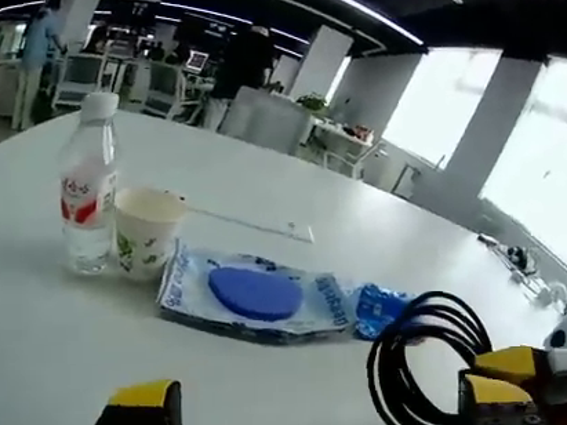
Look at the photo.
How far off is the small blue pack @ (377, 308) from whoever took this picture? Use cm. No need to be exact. ~36 cm.
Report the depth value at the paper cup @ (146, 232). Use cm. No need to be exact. ~24 cm.
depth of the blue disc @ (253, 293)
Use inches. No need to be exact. ~12 in.
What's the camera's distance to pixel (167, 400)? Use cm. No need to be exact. ~8 cm.
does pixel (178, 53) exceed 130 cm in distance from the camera Yes.
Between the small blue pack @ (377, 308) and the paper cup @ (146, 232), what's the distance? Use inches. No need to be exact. ~12 in.
